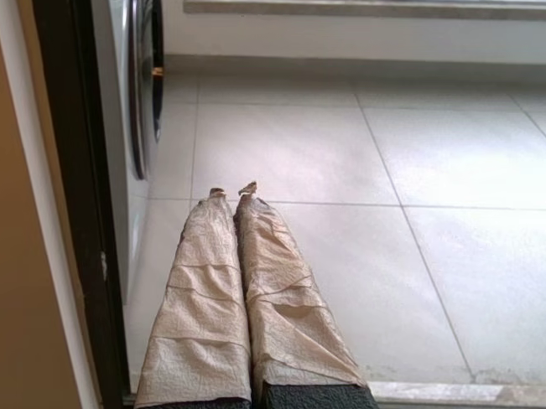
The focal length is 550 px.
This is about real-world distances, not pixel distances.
Input: Distance from the spot at (407, 304) to the spot at (70, 314)?
Output: Looks like 0.91m.
Input: Distance from the spot at (382, 43) to the spot at (331, 7)?
Output: Looks like 0.25m.
Input: Distance from the spot at (160, 266) to the spot at (56, 2)?
Output: Looks like 0.97m.
Input: Looking at this photo, what's the depth of the spot at (382, 43)?
Output: Roughly 2.22m.
Input: Let me know whether the spot at (407, 304) is farther from the camera than 1m. Return a boolean.
Output: true
Input: I'd like the distance from the camera to the spot at (70, 314).
Output: Close to 0.63m.
Input: What's the distance to the spot at (331, 7) from the camera position?
Output: Roughly 2.12m.
